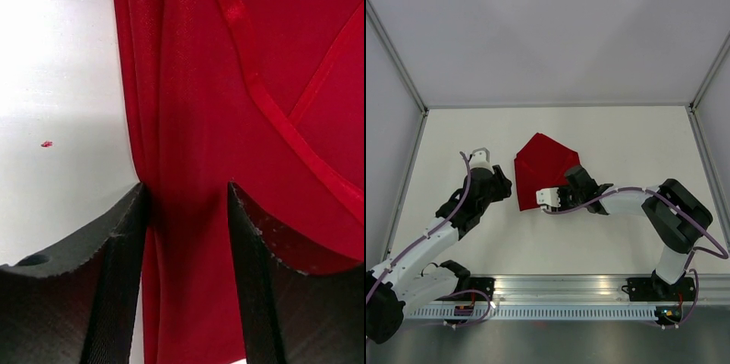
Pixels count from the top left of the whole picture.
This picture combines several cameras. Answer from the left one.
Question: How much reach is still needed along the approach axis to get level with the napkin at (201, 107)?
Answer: Looks like 27 millimetres.

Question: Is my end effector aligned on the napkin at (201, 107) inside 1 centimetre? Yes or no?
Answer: No

